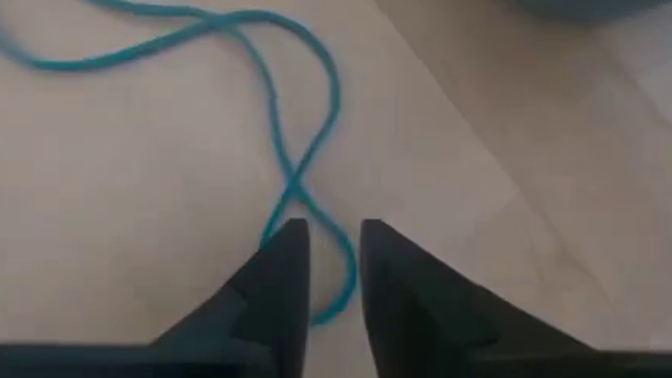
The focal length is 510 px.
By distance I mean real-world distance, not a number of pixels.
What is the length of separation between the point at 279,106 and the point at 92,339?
0.238 ft

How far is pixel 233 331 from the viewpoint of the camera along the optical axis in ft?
0.201

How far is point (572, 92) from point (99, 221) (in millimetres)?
131

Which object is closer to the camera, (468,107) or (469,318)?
(469,318)

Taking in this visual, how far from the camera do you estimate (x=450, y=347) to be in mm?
66

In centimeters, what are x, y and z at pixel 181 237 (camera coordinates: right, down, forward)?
(-3.8, 1.2, 12.2)

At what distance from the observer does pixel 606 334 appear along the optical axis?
0.457 feet

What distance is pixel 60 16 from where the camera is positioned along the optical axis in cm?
12.3

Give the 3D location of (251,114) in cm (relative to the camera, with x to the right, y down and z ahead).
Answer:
(-2.2, -1.9, 12.9)

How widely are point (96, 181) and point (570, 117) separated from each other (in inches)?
5.00

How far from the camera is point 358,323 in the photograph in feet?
0.417

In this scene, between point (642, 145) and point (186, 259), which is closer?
point (186, 259)

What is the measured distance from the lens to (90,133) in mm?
121

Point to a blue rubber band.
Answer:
(177, 41)

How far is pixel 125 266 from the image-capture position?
118 mm

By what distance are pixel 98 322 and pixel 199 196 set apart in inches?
1.48

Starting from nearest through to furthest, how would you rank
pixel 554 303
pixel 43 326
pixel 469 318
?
1. pixel 469 318
2. pixel 43 326
3. pixel 554 303

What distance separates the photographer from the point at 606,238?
0.143 metres
